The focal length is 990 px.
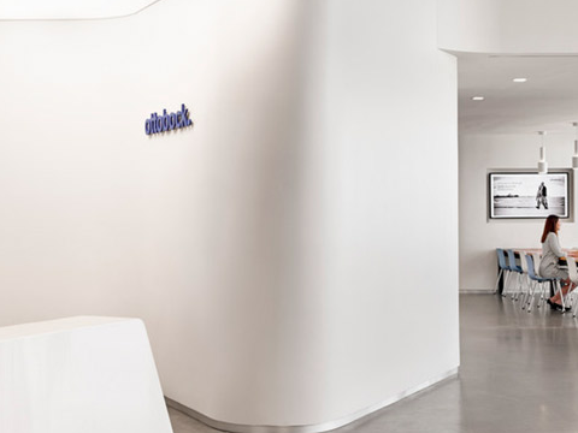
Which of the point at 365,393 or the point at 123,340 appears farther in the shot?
the point at 365,393

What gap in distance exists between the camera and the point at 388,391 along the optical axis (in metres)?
7.22

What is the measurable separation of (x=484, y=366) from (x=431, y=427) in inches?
103

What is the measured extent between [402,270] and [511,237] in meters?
10.1

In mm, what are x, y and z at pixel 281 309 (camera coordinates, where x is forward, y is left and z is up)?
(6111, 64, -558)

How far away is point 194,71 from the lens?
257 inches

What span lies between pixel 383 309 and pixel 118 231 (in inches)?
78.2

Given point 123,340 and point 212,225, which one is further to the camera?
point 212,225

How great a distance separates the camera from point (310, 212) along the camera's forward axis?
6183 millimetres

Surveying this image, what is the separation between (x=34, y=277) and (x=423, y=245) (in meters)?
2.99

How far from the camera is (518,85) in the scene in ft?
34.3

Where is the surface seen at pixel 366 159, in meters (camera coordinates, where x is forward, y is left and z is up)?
(6.78, -0.50, 0.39)

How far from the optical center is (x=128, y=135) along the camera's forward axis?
7187mm

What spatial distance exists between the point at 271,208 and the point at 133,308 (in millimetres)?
1751

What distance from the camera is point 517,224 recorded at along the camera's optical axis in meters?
17.1

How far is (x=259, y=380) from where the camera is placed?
616 cm

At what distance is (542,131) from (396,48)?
10.4 m

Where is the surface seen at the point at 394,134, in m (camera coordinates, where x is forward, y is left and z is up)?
(7.18, -0.73, 0.60)

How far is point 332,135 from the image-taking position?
20.8 feet

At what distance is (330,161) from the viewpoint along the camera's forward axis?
6.31 metres

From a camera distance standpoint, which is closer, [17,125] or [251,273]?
[251,273]

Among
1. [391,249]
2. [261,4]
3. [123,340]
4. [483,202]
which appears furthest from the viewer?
[483,202]

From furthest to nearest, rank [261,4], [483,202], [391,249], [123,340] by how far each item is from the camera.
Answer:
[483,202]
[391,249]
[261,4]
[123,340]
